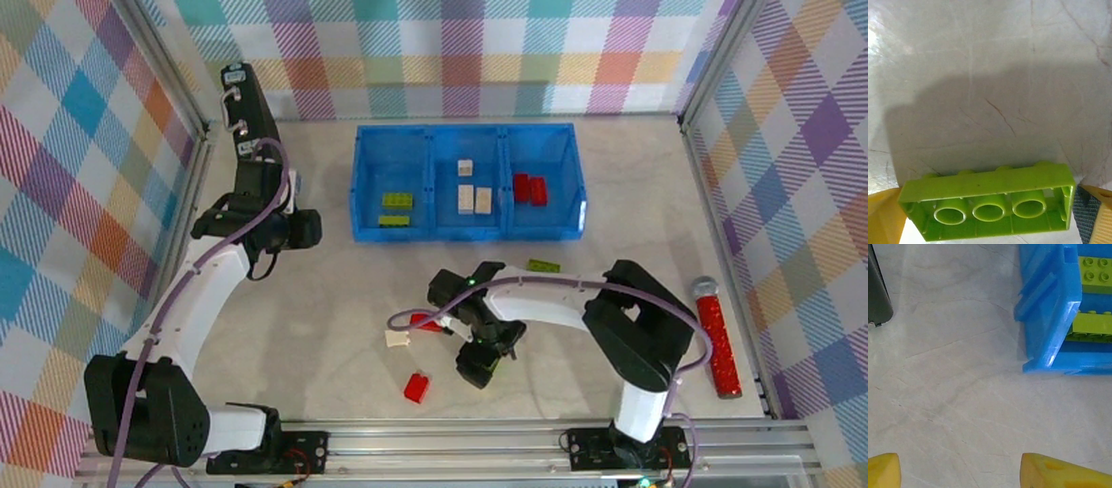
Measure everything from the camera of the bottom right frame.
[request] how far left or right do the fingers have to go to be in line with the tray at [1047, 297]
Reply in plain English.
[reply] For the fingers to line up with the tray at [1047, 297], the hand should shift 66 mm right.
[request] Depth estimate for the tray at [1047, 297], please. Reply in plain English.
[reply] The depth of the tray at [1047, 297] is 192 mm.
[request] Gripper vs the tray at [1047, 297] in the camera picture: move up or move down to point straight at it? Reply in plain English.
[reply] In the gripper's camera frame, the direction toward the tray at [1047, 297] is up.
